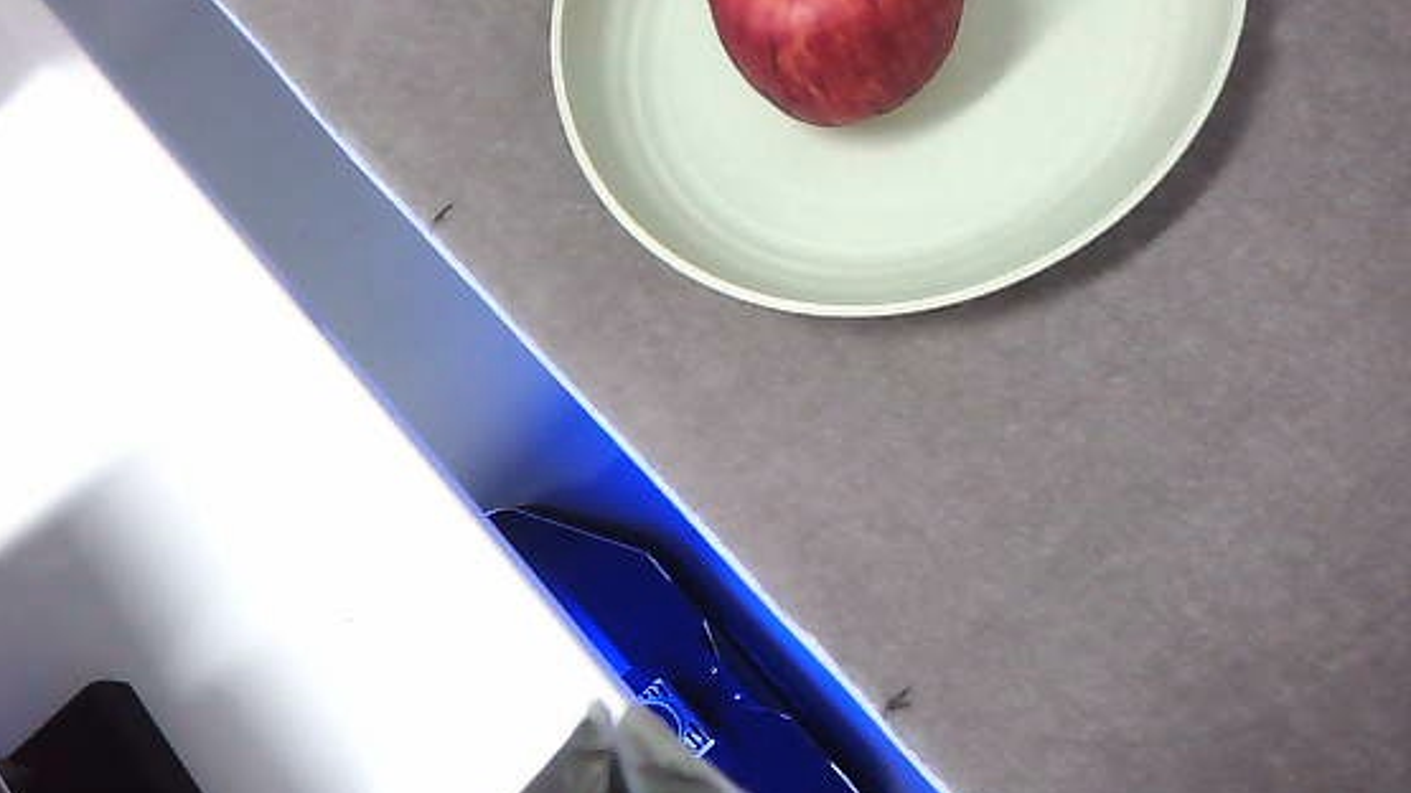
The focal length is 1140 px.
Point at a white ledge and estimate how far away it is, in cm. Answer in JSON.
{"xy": [169, 552], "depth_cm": 39.5}
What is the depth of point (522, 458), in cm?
119.9
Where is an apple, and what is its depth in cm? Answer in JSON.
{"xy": [832, 11], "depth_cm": 30.2}
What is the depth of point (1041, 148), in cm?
34.1
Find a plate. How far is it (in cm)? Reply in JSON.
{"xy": [1056, 128], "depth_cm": 34.1}
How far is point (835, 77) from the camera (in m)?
0.317
